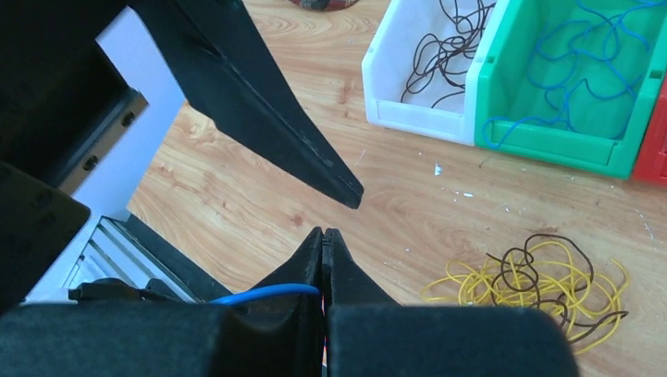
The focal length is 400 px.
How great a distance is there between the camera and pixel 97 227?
2.275 feet

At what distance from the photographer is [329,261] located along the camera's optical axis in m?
0.105

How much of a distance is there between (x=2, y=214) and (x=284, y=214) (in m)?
0.380

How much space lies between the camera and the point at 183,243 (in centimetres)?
56.5

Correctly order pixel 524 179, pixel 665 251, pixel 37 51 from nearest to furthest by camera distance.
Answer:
pixel 37 51 → pixel 665 251 → pixel 524 179

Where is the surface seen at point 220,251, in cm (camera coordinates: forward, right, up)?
(52.2, -14.7, -8.3)

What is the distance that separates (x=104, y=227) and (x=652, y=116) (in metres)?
0.747

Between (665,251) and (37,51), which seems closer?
(37,51)

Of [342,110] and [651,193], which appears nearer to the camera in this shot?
[651,193]

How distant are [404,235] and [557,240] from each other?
0.136 metres

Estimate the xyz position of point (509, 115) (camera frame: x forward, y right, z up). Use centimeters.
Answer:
(37.6, 16.9, 7.0)

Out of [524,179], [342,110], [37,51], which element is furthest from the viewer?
[342,110]

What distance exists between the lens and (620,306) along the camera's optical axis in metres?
0.288

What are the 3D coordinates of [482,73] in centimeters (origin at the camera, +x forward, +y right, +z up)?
(32.2, 12.2, 9.4)

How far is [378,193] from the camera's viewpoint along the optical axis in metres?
0.428

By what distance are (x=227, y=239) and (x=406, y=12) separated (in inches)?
13.77

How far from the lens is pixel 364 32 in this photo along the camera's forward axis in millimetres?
520

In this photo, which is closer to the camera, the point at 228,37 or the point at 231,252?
the point at 228,37

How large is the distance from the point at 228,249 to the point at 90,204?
0.318m

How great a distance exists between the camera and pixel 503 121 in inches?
13.15

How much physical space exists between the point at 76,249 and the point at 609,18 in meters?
0.813

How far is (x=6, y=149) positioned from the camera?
0.112 metres

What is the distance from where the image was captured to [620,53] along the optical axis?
343mm
